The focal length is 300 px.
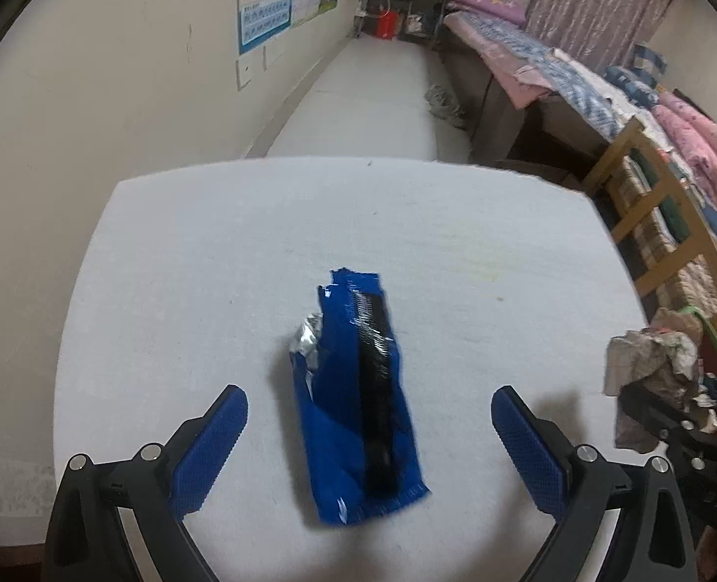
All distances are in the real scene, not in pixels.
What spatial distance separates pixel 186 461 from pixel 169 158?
58.6 cm

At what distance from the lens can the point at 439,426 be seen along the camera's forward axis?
158mm

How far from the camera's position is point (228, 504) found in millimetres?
123

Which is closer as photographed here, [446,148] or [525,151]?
[525,151]

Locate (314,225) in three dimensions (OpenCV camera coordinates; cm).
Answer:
(-3.2, -4.7, 21.5)

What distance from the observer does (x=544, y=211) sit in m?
0.262

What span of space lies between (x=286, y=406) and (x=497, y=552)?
16.1 cm

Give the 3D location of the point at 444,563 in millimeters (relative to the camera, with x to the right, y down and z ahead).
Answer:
(48, 155, 116)

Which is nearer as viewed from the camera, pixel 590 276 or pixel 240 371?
pixel 240 371

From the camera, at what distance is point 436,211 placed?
23.6cm

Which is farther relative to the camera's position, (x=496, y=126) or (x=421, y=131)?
(x=421, y=131)

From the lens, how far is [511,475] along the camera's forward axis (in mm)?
144

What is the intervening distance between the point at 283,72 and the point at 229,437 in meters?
1.158

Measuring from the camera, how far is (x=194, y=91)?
44.9cm

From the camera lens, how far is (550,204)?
270 millimetres

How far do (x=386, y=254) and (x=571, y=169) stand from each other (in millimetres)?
850

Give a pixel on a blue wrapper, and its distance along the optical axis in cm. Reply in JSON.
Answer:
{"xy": [365, 402], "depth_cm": 13.0}

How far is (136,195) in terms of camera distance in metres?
0.216

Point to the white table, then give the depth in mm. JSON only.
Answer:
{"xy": [182, 249], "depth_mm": 194}
